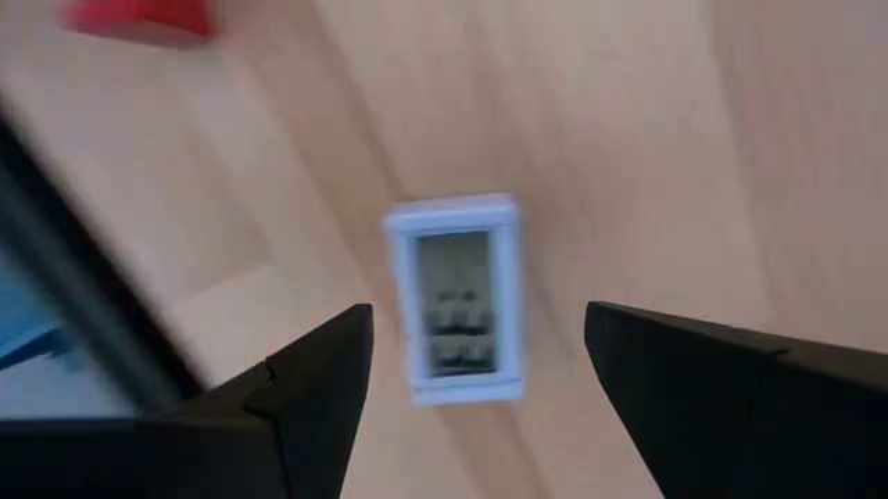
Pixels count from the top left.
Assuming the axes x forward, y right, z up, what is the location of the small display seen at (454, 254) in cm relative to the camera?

(12.7, 0.3, -0.2)

